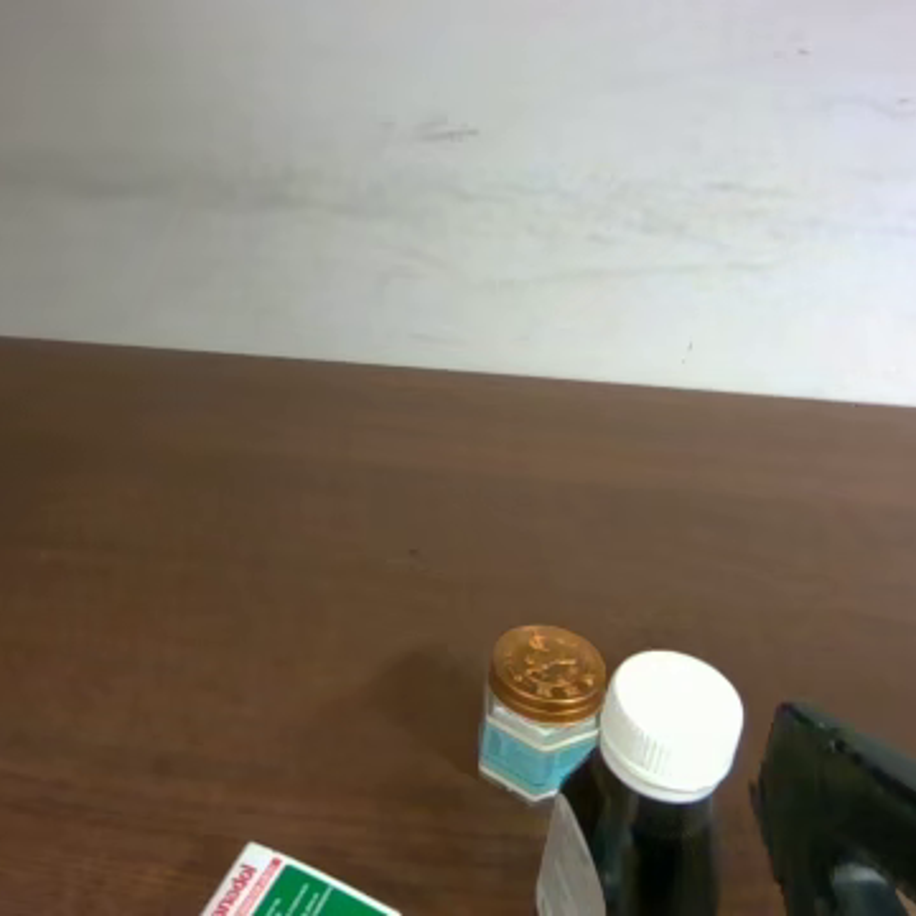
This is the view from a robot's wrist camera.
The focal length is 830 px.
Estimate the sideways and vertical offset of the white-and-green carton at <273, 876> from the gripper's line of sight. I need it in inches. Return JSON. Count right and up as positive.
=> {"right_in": -1.1, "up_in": -5.5}
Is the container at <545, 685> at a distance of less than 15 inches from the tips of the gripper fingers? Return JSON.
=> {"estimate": true}
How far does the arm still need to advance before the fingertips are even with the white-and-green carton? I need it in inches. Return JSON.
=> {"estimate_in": 3.5}
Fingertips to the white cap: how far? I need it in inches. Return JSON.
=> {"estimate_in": 4.7}
